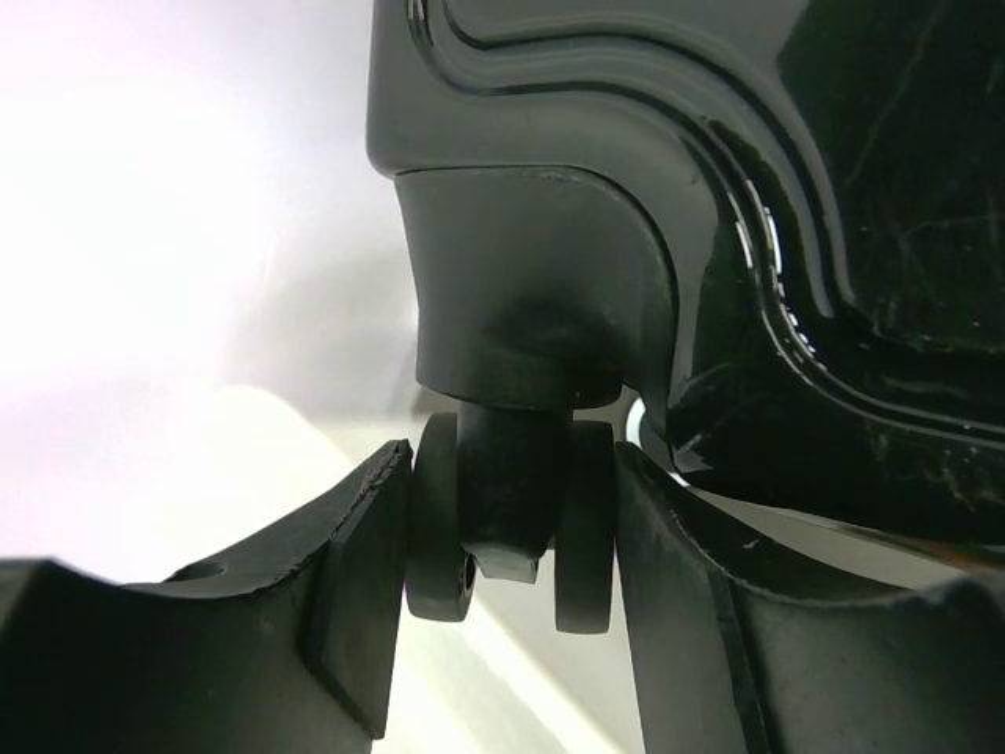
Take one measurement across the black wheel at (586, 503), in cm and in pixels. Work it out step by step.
Real size: about 4.7 cm
Opposite edges: (579, 633), (592, 423)
Size in pixels = sqrt((592 - 579)^2 + (633 - 423)^2) = 210 px
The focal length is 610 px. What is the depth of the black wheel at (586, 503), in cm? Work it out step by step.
Distance from the camera = focal length * real size / size in pixels = 610 * 4.7 / 210 = 13.7 cm
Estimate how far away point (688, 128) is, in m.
0.106
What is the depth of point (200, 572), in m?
0.071
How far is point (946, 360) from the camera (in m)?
0.097
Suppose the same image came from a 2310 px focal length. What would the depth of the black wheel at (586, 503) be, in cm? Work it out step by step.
Distance from the camera = focal length * real size / size in pixels = 2310 * 4.7 / 210 = 51.7 cm
